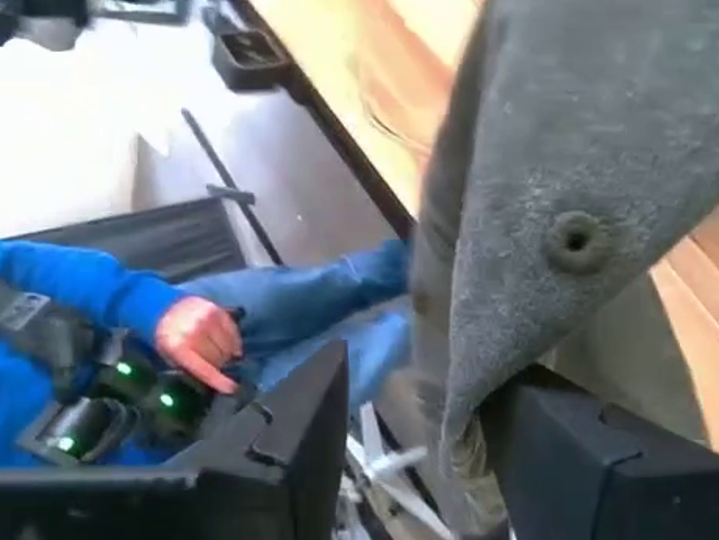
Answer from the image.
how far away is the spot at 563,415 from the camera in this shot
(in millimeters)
approx. 70 mm

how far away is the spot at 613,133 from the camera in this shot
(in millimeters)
approx. 70 mm

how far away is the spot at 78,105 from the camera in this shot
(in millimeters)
approx. 2953 mm

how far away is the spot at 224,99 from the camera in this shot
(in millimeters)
approx. 2301 mm

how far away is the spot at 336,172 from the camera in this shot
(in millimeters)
approx. 1798 mm

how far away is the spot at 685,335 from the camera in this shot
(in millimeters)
approx. 240 mm

